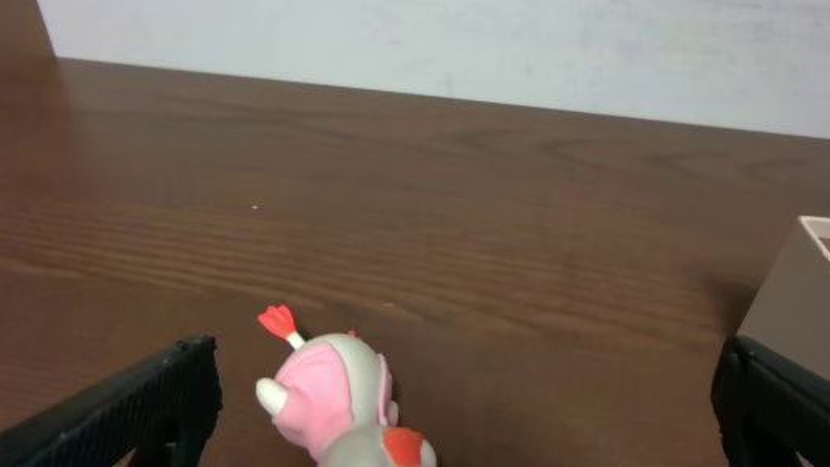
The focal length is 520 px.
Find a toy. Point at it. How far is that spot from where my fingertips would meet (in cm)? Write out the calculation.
Where the fingertips would meet: at (454, 364), depth: about 9.5 cm
Toy: at (325, 397), depth: about 22.0 cm
Ahead = object depth - fingertip depth = 22.0 - 9.5 = 12.5 cm
Right of the fingertips: about -5.6 cm
Down from the fingertips: about 5.9 cm
Straight-line distance = sqrt(ahead^2 + right^2 + down^2) = sqrt(12.5^2 + (-5.6)^2 + 5.9^2) = 14.9 cm
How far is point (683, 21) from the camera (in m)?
0.545
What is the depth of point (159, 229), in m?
0.375
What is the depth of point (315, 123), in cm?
53.5
